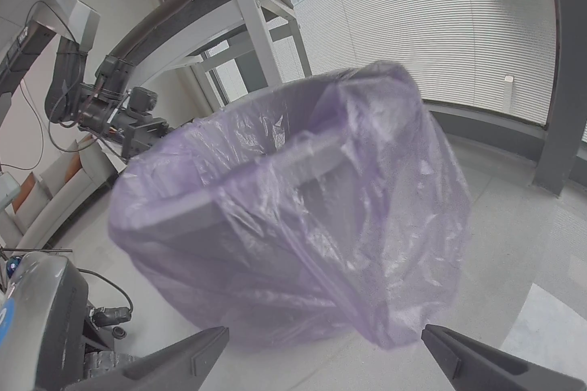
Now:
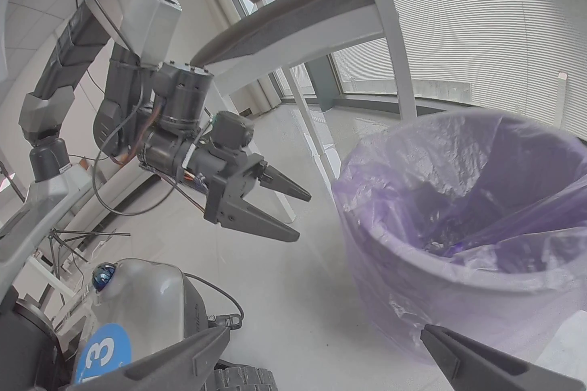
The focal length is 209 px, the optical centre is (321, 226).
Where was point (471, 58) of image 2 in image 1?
[384, 47]
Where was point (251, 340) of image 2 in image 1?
[152, 338]
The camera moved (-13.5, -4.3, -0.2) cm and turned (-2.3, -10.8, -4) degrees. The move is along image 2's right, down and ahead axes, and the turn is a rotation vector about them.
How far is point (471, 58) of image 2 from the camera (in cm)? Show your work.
In image 1: (384, 47)
Lens distortion: too large to triangulate
Estimated depth ≈ 44.7 cm
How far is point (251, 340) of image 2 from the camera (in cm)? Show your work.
In image 1: (152, 338)
Lens distortion: too large to triangulate
Estimated depth ≈ 36.5 cm
